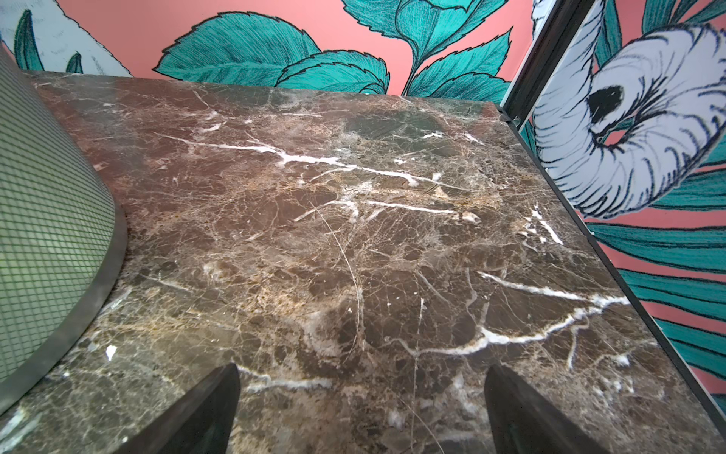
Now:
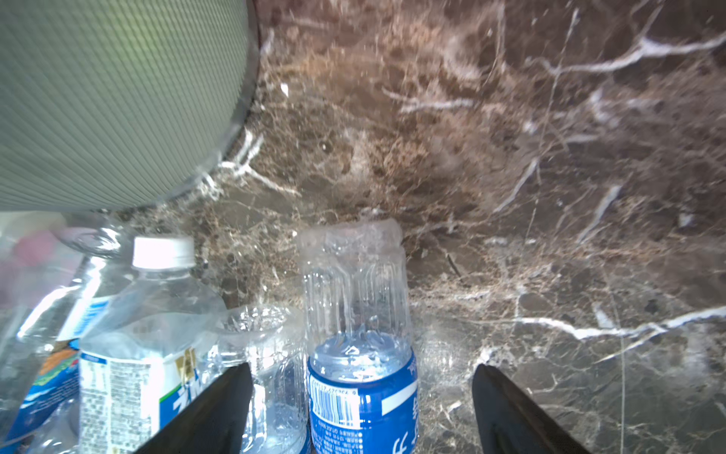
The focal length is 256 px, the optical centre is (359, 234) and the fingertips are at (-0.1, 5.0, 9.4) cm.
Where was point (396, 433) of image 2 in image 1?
out of view
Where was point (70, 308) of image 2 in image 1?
out of view
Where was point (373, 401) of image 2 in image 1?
out of view
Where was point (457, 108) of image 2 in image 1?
[314, 389]
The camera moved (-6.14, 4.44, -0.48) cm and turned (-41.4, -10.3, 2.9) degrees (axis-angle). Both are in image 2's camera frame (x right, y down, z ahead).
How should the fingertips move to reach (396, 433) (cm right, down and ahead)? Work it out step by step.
Same point in image 1: out of view, so can't triangulate
Estimated depth ≈ 12.9 cm
Right of the camera ≈ 1.8 cm
Down from the camera ≈ 9.4 cm
Offset = (right, down, depth) - fingertips = (1.8, 9.4, 12.9) - (-0.1, 5.0, 9.4) = (1.9, 4.4, 3.5) cm
Would the fingertips close on that exact spot? no
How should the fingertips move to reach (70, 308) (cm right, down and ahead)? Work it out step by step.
Same point in image 1: out of view, so can't triangulate
Estimated depth ≈ 14.1 cm
Right of the camera ≈ -16.0 cm
Down from the camera ≈ 3.8 cm
Offset = (right, down, depth) - fingertips = (-16.0, 3.8, 14.1) - (-0.1, 5.0, 9.4) = (-15.9, -1.2, 4.7) cm
Would the fingertips close on that exact spot? no
